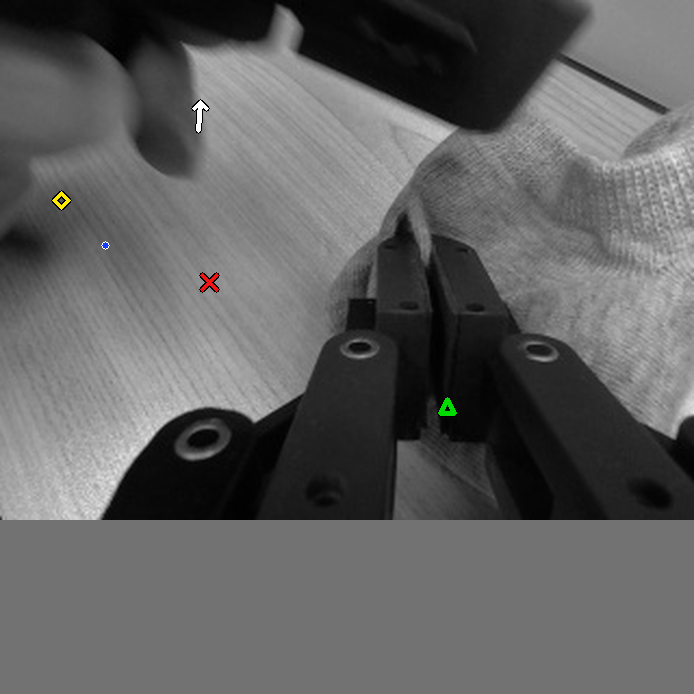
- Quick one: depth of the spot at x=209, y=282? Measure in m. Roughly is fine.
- 0.13m.
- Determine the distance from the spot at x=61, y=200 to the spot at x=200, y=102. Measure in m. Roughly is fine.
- 0.06m.
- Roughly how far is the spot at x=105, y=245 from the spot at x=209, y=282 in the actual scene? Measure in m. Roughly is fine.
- 0.04m.
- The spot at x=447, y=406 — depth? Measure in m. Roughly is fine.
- 0.08m.
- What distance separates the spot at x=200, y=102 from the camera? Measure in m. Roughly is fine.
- 0.17m.
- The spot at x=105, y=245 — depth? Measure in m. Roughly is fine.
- 0.14m.
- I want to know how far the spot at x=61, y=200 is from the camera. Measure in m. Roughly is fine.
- 0.15m.
